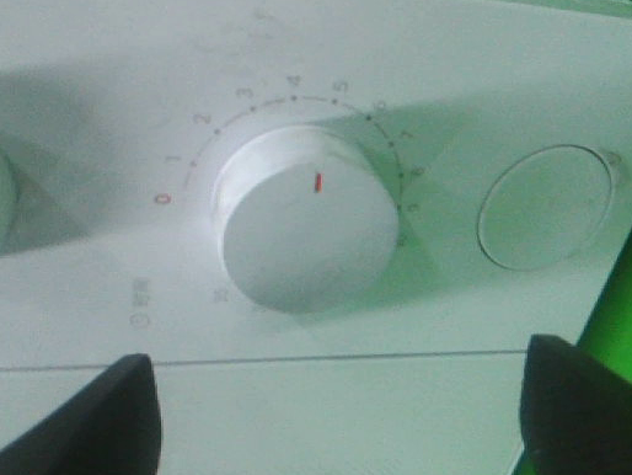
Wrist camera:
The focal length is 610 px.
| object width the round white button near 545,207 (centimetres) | 3 |
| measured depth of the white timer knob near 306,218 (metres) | 0.12 |
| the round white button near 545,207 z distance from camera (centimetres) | 15 |
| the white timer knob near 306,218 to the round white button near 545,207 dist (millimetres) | 64 |
